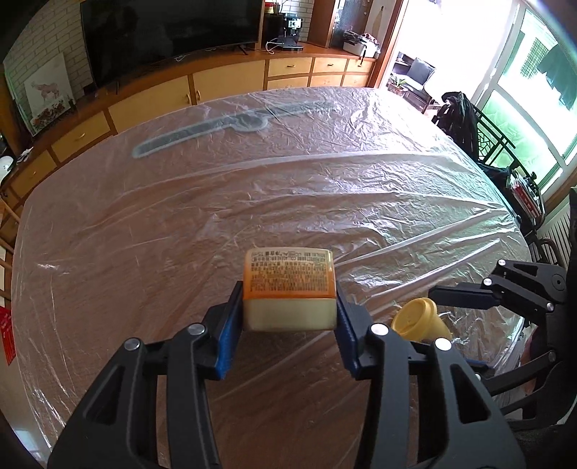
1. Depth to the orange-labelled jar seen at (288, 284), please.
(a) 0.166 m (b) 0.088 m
b
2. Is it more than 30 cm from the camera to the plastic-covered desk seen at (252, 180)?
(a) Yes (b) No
b
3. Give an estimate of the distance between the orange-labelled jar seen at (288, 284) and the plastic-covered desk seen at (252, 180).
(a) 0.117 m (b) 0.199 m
a
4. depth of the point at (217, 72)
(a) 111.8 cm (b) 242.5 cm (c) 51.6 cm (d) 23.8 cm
a
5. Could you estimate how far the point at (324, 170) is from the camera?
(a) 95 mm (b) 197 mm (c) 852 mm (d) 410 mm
b
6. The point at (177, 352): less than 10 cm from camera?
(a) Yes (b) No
a
